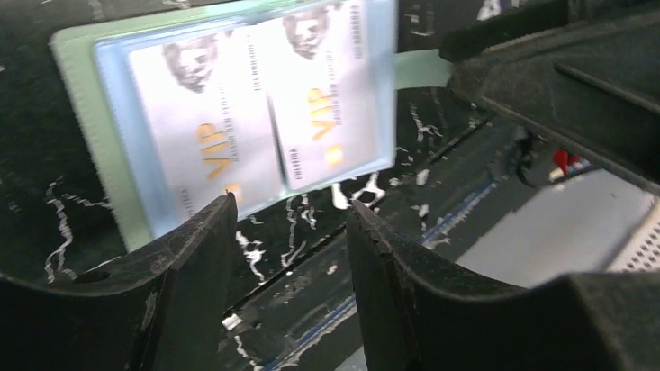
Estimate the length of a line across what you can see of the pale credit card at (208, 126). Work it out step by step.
Real span ≈ 5.3 cm
Edges: (154, 140), (269, 111)
Apparent span = √((269 − 154)² + (140 − 111)²) = 119 px
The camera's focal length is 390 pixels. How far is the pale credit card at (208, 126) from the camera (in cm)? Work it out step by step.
Depth = focal length × real span ÷ apparent span = 390 × 5.3 ÷ 119 = 17.4 cm
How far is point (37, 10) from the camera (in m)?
0.133
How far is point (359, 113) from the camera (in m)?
0.206
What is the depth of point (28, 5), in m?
0.131
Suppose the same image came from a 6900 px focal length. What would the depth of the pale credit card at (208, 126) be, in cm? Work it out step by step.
Depth = focal length × real span ÷ apparent span = 6900 × 5.3 ÷ 119 = 307.3 cm
